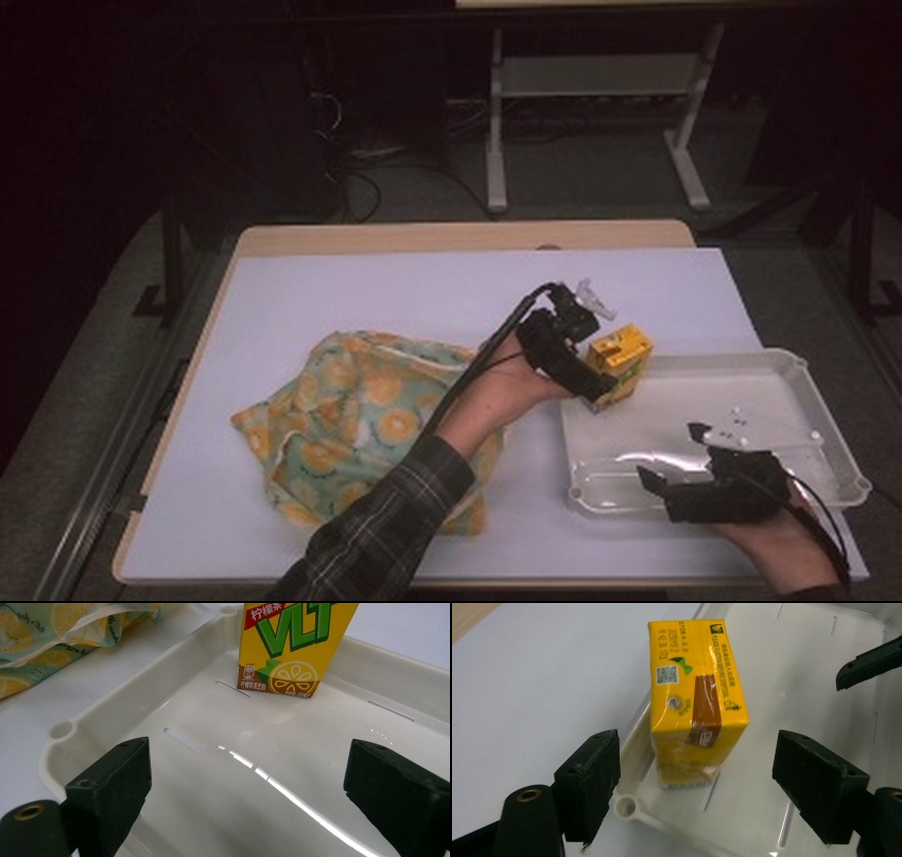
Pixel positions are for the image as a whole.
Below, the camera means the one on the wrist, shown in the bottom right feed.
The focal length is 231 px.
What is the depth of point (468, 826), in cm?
17.4
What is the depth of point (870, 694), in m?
0.23
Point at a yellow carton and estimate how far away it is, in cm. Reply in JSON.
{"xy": [692, 703], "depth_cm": 10.2}
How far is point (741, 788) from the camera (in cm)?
19.2
